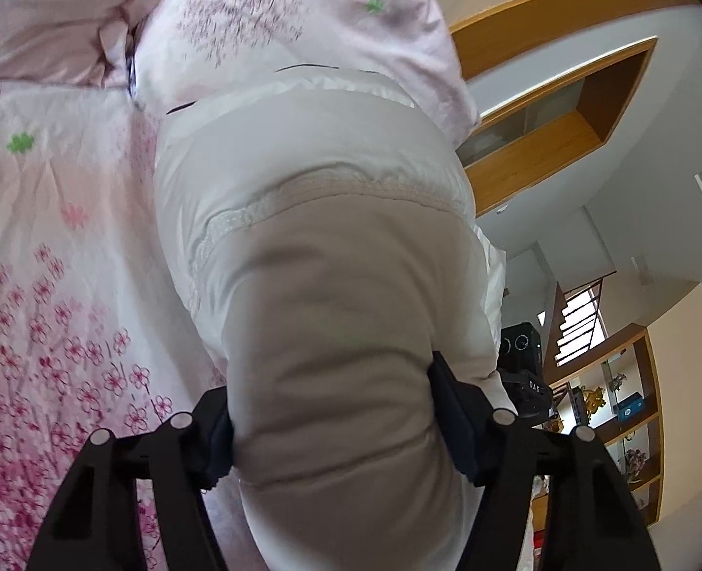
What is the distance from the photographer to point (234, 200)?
10.0cm

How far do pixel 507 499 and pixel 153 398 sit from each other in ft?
0.536

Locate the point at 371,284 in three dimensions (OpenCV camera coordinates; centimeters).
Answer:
(0.7, 0.0, 9.6)

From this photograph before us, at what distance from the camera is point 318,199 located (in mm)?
98

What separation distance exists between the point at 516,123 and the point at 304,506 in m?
1.953

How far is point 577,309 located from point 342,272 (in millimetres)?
4525

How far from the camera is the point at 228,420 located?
0.083 metres

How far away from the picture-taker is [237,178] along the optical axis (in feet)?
0.330

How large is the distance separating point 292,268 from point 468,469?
81 millimetres

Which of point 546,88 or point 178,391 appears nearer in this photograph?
point 178,391

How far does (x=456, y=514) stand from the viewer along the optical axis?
8.0 centimetres

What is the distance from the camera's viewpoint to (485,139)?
148.7 cm

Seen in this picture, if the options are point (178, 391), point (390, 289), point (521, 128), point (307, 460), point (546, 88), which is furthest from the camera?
point (521, 128)

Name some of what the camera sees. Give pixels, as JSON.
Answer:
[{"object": "floral bedsheet", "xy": [33, 268]}]

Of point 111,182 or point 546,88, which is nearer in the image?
point 111,182

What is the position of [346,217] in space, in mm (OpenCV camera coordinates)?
(-1, -23, 99)

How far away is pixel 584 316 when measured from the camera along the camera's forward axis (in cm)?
328.3

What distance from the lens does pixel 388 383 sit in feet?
0.293
